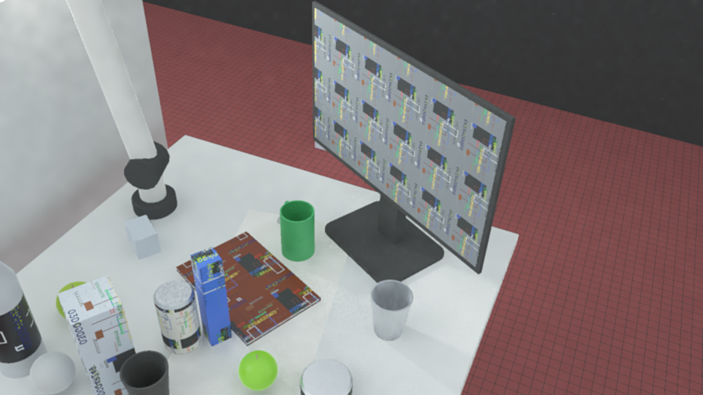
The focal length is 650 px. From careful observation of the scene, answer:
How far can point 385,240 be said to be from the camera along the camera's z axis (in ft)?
4.429

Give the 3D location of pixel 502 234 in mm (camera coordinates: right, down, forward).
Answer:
(324, 80, 1391)

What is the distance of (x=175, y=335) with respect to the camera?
108.2 centimetres

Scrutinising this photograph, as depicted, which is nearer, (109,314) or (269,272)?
(109,314)

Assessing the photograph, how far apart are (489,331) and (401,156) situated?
4.551ft

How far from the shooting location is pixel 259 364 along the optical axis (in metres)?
1.038

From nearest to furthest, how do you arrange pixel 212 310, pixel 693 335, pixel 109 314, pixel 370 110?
pixel 109 314
pixel 212 310
pixel 370 110
pixel 693 335

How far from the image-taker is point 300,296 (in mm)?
1220

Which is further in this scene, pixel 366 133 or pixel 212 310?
pixel 366 133

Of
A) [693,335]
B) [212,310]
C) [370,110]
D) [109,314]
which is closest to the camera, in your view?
[109,314]

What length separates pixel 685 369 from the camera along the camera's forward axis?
227.7cm

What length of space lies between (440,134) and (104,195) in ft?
2.883

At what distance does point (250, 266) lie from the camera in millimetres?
1278

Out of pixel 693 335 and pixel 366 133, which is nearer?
pixel 366 133

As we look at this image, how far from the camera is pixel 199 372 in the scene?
1091mm

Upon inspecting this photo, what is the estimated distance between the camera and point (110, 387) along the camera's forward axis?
3.361ft

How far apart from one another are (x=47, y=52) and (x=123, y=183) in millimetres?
412

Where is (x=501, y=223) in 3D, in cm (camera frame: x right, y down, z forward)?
(66.2, 11.6, 286.3)

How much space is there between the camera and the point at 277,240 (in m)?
1.354

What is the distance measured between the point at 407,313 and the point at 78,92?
835mm

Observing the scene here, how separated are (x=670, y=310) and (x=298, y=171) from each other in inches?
67.79

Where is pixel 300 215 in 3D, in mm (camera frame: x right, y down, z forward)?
(-104, 36, 1315)

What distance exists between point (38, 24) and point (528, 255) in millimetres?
2072
